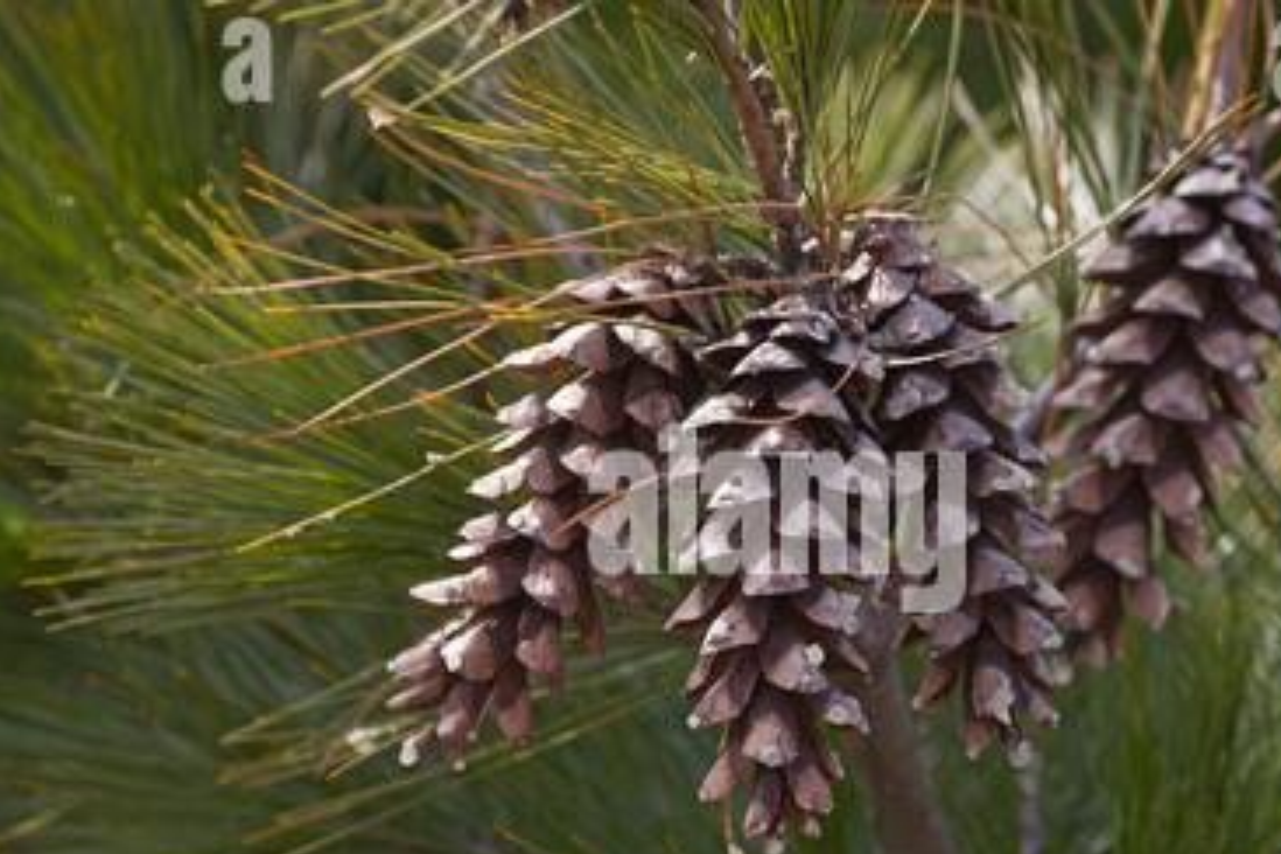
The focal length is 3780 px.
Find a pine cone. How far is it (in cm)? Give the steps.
Location: (768, 596)
Edge pixels: (768, 834), (782, 302)
Apparent span = √((782 - 768)² + (834 - 302)²) = 532 px
Real span ≈ 11.8 cm
Depth = focal length × real span / apparent span = 3780 × 11.8 / 532 = 83.8 cm
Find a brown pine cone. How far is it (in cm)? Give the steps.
Location: (992, 502)
Edge pixels: (901, 222), (1027, 754)
Apparent span = √((1027 - 901)² + (754 - 222)²) = 547 px
Real span ≈ 12.6 cm
Depth = focal length × real span / apparent span = 3780 × 12.6 / 547 = 87.1 cm
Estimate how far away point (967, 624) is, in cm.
87.4
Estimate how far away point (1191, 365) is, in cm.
96.5
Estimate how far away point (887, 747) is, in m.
0.962
